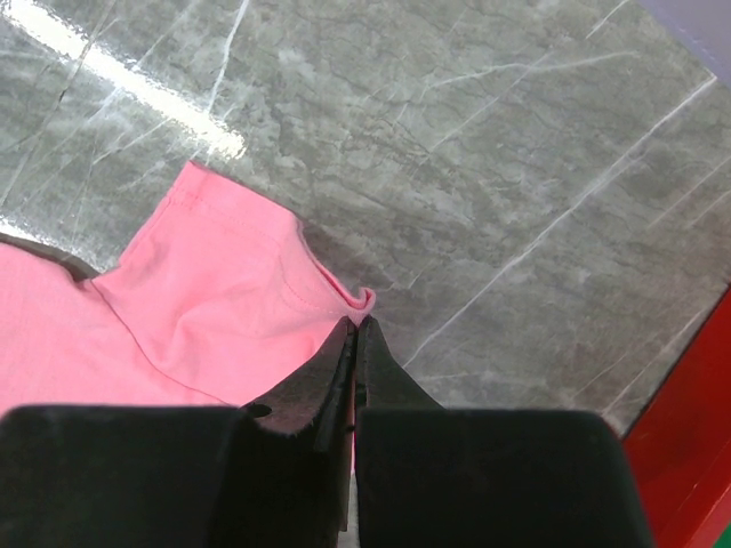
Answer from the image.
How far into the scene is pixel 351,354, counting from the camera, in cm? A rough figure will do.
11
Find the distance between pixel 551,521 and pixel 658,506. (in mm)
270
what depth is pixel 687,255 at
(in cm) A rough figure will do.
27
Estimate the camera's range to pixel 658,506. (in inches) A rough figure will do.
9
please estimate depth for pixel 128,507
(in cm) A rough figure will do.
3
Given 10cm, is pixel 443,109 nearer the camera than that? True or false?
false
